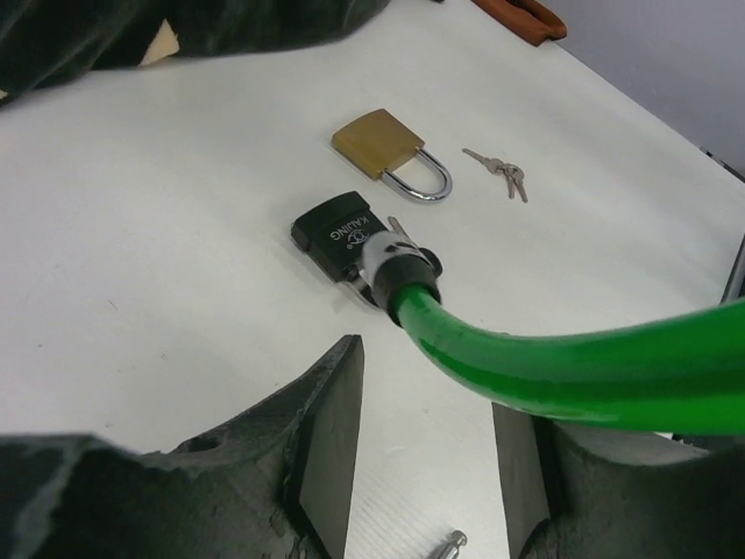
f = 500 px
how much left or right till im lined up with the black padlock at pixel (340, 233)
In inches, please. left by 2.3
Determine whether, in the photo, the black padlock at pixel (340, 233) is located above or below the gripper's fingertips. above
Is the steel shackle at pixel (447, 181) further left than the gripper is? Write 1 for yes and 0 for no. 0
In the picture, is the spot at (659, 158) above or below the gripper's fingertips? above
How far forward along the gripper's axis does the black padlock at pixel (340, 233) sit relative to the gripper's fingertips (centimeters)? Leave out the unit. 15.8
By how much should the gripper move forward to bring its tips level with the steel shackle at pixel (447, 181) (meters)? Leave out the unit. 0.258
